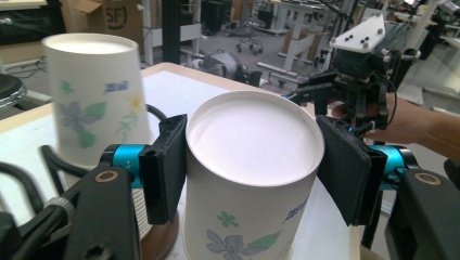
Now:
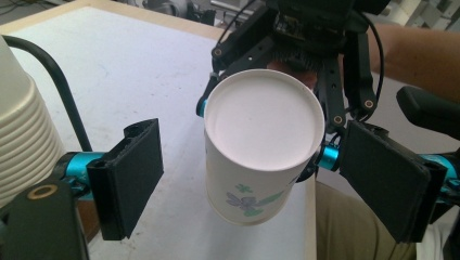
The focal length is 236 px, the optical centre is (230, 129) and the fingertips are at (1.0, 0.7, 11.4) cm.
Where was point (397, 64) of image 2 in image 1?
[446, 140]
